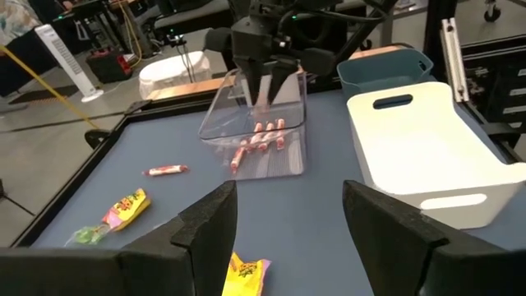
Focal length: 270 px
**Determine the lateral and vertical displacement of the end effector required to align it with the yellow packet at (245, 275) in the gripper frame. (in centimeters) Positive means right and up.**
-3.2, -17.3

**Measure the gap from the fingertips to the striped pink-red candy roll at (280, 141). (in centimeters)**
25.3

**How far does the hand have to reach forward to get level with the yellow packet at (245, 275)? (in centimeters)**
13.1

